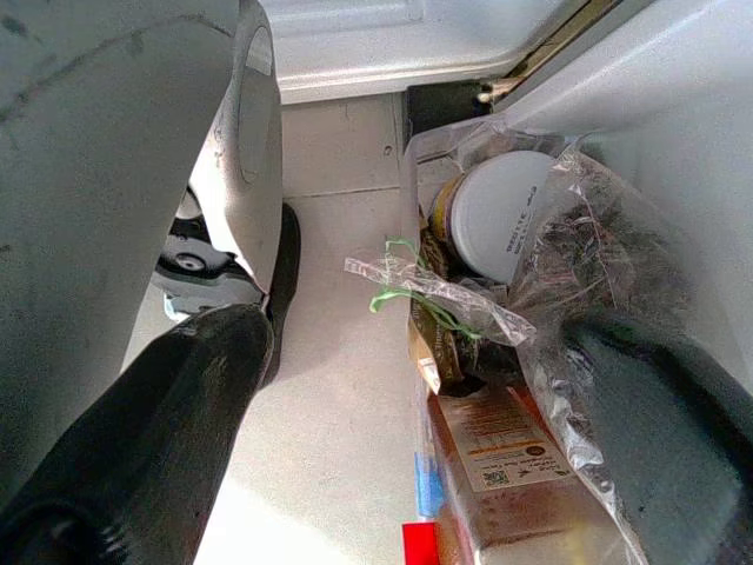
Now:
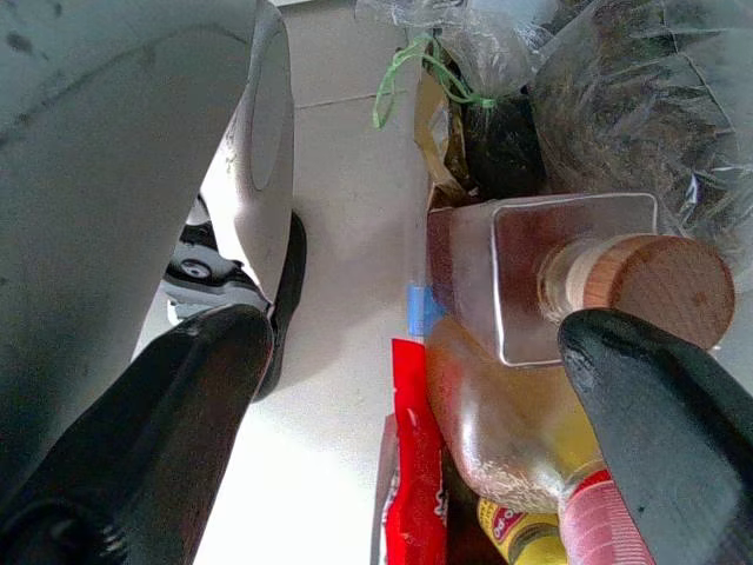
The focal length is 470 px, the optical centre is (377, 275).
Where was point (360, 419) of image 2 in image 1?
[325, 495]
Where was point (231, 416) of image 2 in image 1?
on the gripper
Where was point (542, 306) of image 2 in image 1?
out of view
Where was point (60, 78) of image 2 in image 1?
moved
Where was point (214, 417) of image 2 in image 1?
on the gripper
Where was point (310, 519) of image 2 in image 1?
out of view
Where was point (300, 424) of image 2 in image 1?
[269, 495]
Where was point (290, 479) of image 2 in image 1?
[256, 546]
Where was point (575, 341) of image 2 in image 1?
on the gripper
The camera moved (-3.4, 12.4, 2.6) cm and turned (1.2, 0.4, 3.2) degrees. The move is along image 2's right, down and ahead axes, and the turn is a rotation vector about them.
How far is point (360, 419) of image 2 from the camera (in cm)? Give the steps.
Match in image 1: (325, 495)
Lens distortion: small
Corrected for the turn = (325, 495) rotated by (-1.2, -0.4, -3.2) degrees = (334, 510)
Disparity in y = 510 - 419 = 91 px
Pixels from centre = 510 - 275 = 235 px
Depth = (focal length × move down - pixels from centre × move ahead) / disparity = (470 × 12.4 - 235 × 2.6) / 91 = (5828 - 611) / 91 = 5217 / 91 = 57.3 cm
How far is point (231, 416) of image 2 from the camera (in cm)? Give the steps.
Match in image 1: it moves with the camera, so can't triangulate
Estimated depth ≈ 8.3 cm
